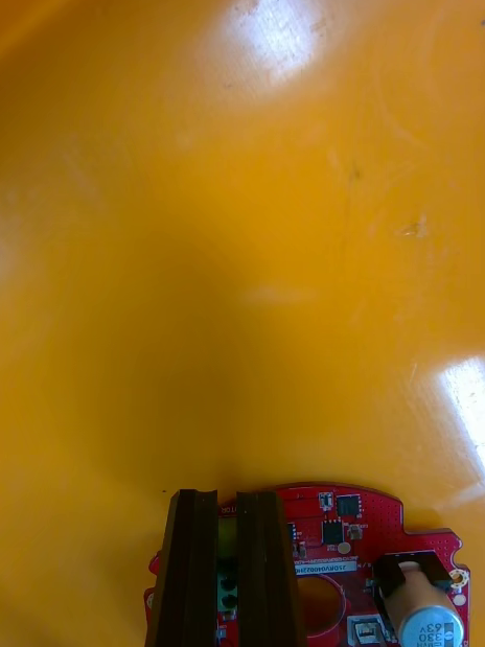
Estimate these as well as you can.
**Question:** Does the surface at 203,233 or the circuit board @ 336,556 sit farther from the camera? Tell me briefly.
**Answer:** It would be the circuit board @ 336,556.

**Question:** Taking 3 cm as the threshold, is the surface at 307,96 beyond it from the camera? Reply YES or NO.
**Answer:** YES

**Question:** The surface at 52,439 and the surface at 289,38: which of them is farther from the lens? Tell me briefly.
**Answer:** The surface at 52,439 is further.

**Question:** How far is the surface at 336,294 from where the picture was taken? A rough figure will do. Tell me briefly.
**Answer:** It's roughly 9 cm from the lens.

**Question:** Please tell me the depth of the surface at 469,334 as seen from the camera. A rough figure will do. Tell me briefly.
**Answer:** It's about 10 cm away.

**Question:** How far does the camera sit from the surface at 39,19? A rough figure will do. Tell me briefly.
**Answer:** 7 cm or so.

